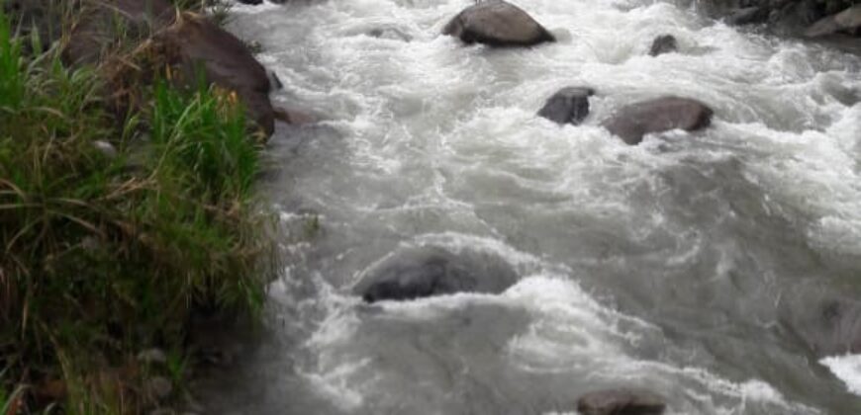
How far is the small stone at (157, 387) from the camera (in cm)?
489.1
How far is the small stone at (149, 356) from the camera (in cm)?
502.0
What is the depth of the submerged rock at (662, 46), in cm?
1018.0
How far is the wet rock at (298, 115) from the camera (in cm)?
840.6
